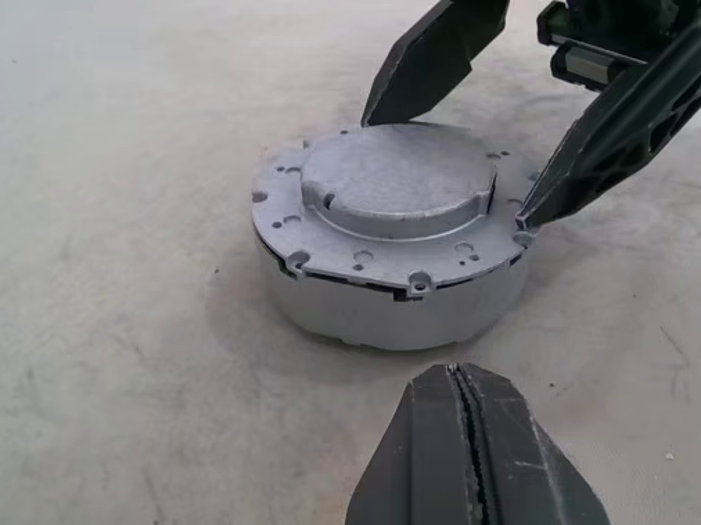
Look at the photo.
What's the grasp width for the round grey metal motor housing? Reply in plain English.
The breadth of the round grey metal motor housing is about 3.0 in.
